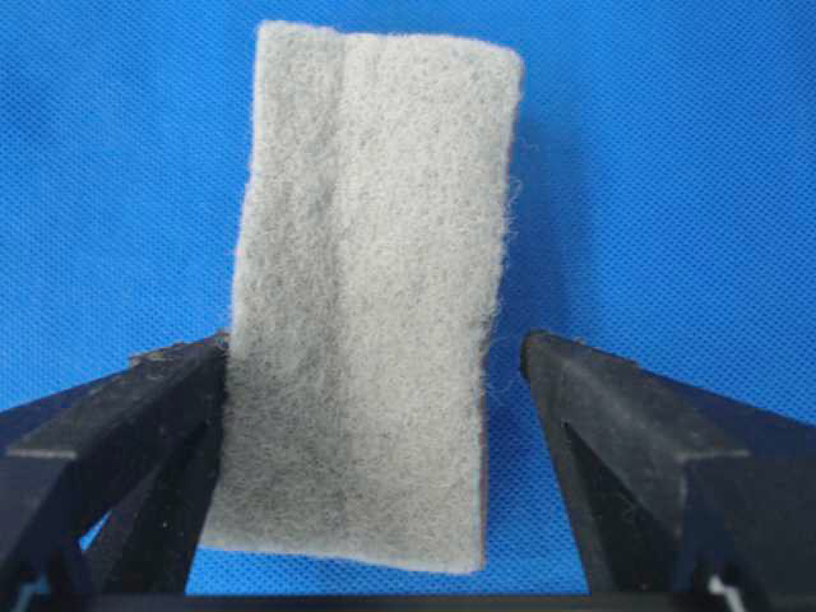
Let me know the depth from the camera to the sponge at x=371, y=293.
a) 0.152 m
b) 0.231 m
a)
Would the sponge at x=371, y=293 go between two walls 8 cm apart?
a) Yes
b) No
a)
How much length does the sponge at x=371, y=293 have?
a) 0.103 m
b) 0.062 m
a)
